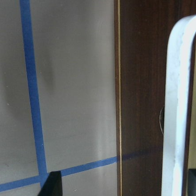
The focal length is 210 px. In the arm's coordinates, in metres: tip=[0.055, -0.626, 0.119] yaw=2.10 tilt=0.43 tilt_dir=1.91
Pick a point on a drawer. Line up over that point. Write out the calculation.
Drawer: at (141, 81)
Going straight down, the gripper lands at: (78, 128)
Gap right in the picture ≈ 0.055 m
Gap up in the picture ≈ 0.064 m
Picture right, in the arm's axes = (cos(yaw), sin(yaw)) = (cos(2.10), sin(2.10)) = (-0.505, 0.863)
Picture up, in the arm's axes = (-sin(yaw), cos(yaw)) = (-0.863, -0.505)
Move = gap right · picture right + gap up · picture up = 0.055 · (-0.505, 0.863) + 0.064 · (-0.863, -0.505) = (-0.083, 0.015) m
Target = tip + move = (0.055, -0.626) + (-0.083, 0.015) = (-0.028, -0.611) m
Distance to move = √((-0.083)² + 0.015²) = 0.084 m
Lined up before the move (within 0.02 m)? 0.084 ≥ 0.02, so no
